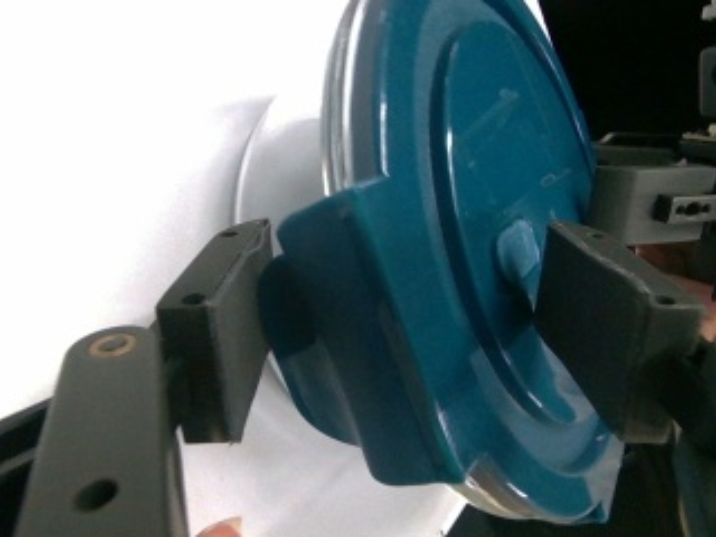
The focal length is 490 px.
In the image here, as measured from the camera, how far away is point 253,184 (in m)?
0.148

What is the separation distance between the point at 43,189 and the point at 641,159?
0.203 meters

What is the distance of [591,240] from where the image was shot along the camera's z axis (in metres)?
0.090

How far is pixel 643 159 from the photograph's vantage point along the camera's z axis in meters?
0.192

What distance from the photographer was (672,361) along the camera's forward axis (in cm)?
7.3

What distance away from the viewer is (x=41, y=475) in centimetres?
5.1

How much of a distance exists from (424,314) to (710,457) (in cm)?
4.5

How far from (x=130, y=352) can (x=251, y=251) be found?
30 mm

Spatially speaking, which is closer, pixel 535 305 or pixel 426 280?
pixel 426 280

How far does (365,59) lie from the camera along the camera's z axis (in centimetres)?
8.9

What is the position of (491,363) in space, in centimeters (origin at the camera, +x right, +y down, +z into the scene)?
(2.7, 1.9, 9.7)

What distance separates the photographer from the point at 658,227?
14.7 centimetres

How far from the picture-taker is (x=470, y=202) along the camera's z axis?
0.313 ft

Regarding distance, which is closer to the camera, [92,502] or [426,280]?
[92,502]

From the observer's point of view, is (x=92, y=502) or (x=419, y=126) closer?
(x=92, y=502)

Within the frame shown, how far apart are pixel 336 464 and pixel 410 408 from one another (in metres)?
0.078

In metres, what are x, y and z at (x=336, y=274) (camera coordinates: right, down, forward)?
(-0.004, 0.001, 0.084)

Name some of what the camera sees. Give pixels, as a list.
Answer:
- lid (462, 168)
